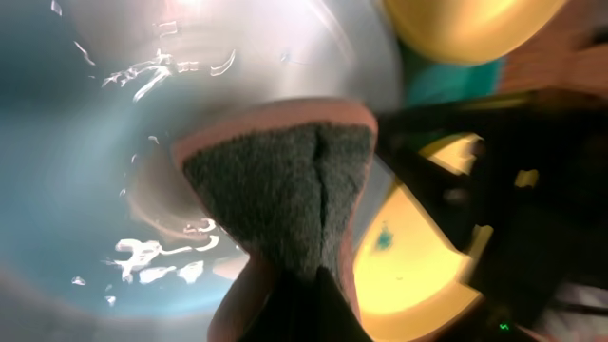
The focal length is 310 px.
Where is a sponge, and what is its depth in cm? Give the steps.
Pixel: (275, 165)
Edge pixels: (196, 194), (355, 207)
Size in the image = √((355 − 196)² + (207 − 194)²) = 160 px
Real size ≈ 4.7 cm
Distance = focal length × real size / size in the image = 310 × 4.7 / 160 = 9.1 cm
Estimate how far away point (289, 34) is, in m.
0.130
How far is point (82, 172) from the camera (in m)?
0.105
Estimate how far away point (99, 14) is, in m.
0.096
